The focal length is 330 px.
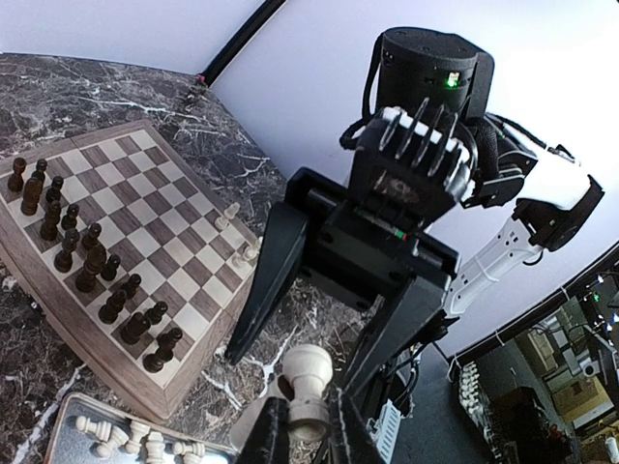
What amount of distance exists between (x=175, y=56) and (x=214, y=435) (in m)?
0.763

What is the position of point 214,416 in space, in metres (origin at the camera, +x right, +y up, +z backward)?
(-0.084, -0.177, -0.281)

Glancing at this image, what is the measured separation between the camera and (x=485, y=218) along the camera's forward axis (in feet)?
2.250

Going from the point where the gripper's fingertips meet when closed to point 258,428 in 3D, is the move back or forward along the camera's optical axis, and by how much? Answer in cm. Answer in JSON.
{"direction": "back", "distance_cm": 2.1}

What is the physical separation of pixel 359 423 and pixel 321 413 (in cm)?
1.2

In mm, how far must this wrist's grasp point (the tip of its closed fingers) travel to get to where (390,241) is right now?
92

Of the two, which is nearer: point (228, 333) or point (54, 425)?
point (54, 425)

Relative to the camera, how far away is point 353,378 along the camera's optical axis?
138mm

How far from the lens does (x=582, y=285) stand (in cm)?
59.5

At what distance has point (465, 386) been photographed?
697 mm

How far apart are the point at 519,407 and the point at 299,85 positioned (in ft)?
12.375

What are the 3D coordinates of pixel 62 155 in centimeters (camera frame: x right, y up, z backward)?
(-26.2, 8.6, -29.2)

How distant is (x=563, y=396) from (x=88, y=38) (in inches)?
249.42

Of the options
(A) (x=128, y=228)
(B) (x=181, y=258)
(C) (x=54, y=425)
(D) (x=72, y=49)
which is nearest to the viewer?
(C) (x=54, y=425)

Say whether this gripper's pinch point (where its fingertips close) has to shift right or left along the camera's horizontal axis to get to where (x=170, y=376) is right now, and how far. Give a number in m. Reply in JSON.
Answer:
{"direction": "left", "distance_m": 0.114}

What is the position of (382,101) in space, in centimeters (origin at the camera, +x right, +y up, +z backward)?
(4.8, 7.8, -18.3)

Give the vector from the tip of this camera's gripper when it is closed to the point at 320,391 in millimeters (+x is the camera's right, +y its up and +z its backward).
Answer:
(4, 6, -2)

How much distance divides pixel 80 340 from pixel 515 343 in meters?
6.114

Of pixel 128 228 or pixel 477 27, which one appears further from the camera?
pixel 477 27

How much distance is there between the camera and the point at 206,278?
0.354 metres

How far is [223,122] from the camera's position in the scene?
27.61 inches

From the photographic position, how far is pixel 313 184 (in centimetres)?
17.4

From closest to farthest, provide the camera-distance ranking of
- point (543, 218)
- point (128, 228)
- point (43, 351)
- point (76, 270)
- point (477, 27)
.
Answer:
point (43, 351), point (76, 270), point (128, 228), point (543, 218), point (477, 27)

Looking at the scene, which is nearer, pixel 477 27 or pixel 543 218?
pixel 543 218

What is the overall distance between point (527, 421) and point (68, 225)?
3795 millimetres

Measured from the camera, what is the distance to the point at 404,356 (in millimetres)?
610

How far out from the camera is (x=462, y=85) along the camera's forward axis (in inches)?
6.29
